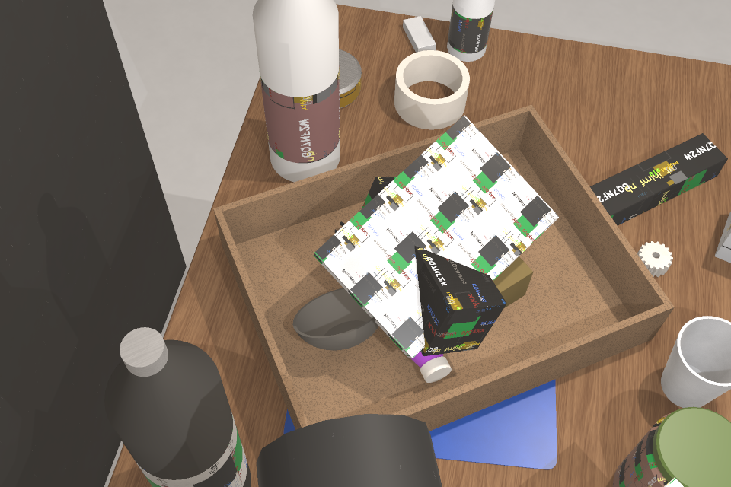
<question>Estimate the true distance between the bottle at (174, 414) and the spot at (631, 294). Answer in cm. Roughly is fine.</question>
<answer>Approx. 54 centimeters.</answer>
<question>Is the camera closer to the gear at (655, 258) than to the bottle at (174, 414)?</question>
<answer>No.</answer>
<question>Estimate depth: the spot at (631, 294). Answer in cm. Roughly is fine.</question>
<answer>Approx. 92 centimeters.</answer>
<question>In terms of depth, which comes first from the camera: the box at (659, 179) or the spot at (643, 10)?</question>
<answer>The box at (659, 179).</answer>
<question>is the spot at (87, 165) behind the spot at (309, 418) depth-wise</question>
<answer>Yes.</answer>
